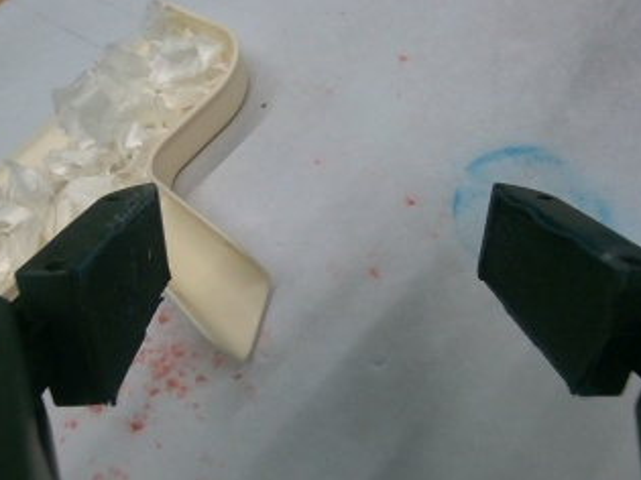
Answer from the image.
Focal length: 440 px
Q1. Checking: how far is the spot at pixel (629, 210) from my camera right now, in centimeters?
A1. 13.7

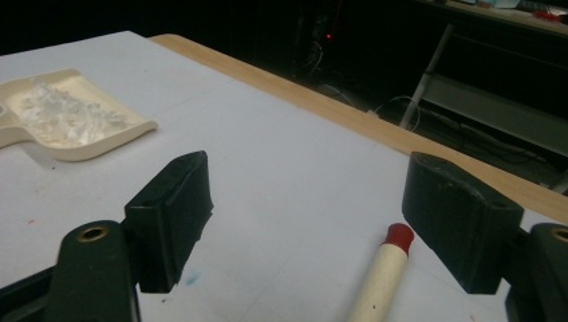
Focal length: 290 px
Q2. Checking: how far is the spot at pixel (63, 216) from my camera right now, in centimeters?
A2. 23.2

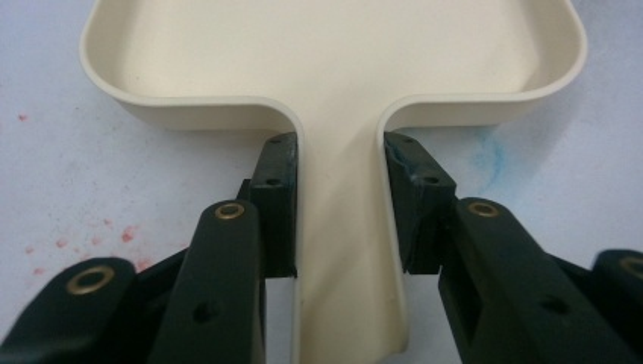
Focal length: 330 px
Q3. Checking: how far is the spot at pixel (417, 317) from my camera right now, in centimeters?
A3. 11.6

